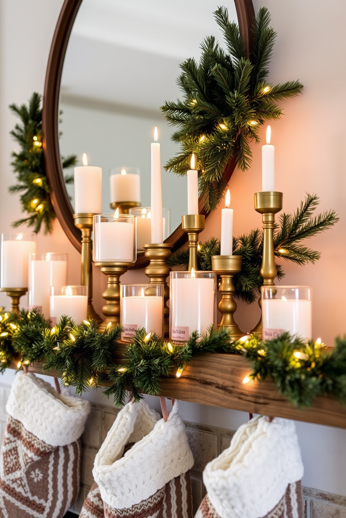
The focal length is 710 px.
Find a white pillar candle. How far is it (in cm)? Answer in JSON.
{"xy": [156, 193], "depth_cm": 156.1}
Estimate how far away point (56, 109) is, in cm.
201.1
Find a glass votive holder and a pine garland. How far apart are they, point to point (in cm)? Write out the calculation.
Glass votive holder: at (191, 303), depth ≈ 141.7 cm
Pine garland: at (224, 103), depth ≈ 155.1 cm
Gap in the image plane ≈ 43.4 cm
Depth gap = 155.1 − 141.7 = 13.4 cm
Straight-line distance = √(gap in the image plane² + depth gap²) = √(43.4² + 13.4²) = 45.4 cm
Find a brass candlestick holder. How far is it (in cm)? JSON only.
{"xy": [268, 256], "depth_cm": 142.6}
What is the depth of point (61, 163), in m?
2.000
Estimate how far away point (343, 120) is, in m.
1.458
